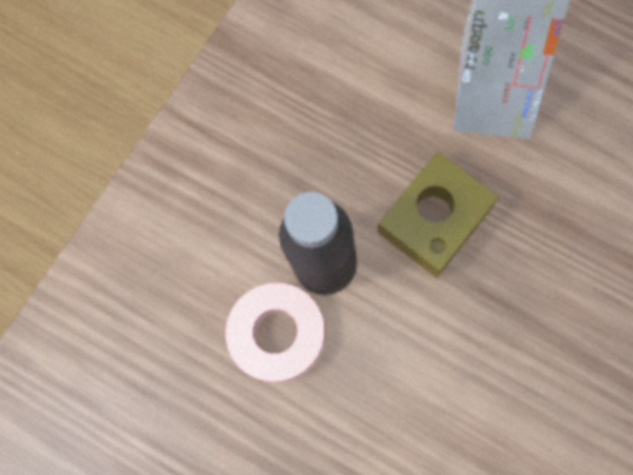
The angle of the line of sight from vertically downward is 15 degrees.
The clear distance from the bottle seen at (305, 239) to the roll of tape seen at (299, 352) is 0.4 centimetres.
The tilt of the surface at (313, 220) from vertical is 90 degrees.
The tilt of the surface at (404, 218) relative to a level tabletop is 0 degrees.
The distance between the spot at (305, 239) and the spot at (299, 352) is 12.4 centimetres.
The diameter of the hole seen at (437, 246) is 1.2 centimetres.
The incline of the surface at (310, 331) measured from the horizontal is 0 degrees.
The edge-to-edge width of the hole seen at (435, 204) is 2.8 centimetres.
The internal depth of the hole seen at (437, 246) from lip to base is 0.7 centimetres.
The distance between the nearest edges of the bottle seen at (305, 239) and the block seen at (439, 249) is 2.2 centimetres.
